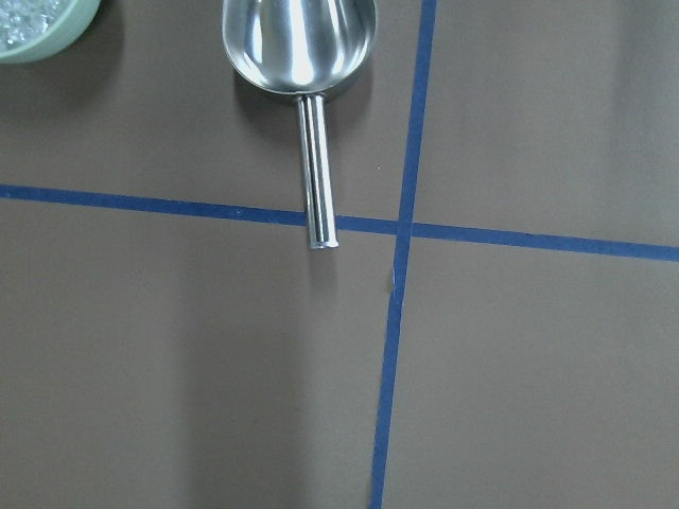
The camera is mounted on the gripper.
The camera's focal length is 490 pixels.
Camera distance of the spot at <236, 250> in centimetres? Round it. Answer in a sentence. The spot at <236, 250> lies at roughly 35 centimeters from the camera.
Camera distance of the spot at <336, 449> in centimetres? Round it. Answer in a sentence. The spot at <336, 449> lies at roughly 35 centimeters from the camera.
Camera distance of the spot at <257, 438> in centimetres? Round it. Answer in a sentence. The spot at <257, 438> lies at roughly 36 centimeters from the camera.
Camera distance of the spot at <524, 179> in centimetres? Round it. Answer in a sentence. The spot at <524, 179> lies at roughly 34 centimeters from the camera.
